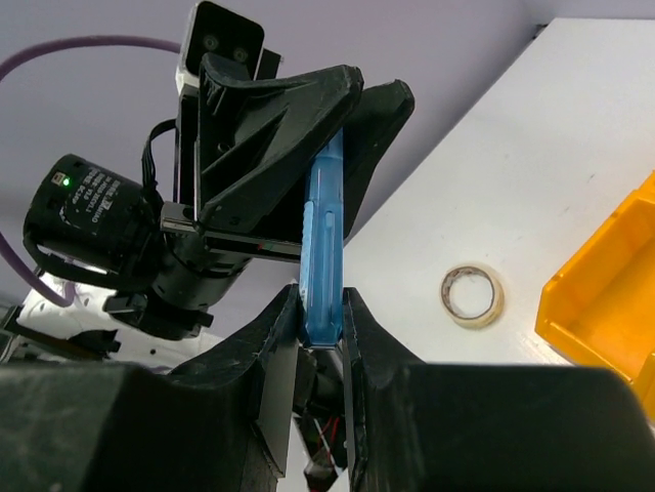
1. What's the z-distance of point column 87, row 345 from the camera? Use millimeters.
434 millimetres
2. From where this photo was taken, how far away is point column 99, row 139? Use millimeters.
587 millimetres
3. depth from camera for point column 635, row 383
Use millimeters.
357 millimetres
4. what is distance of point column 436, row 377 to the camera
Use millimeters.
34 millimetres
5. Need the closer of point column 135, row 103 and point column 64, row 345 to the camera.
point column 64, row 345
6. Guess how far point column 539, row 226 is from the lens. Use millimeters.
549 millimetres
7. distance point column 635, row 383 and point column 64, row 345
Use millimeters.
556 millimetres
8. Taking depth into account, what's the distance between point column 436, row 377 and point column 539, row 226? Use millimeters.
583 millimetres
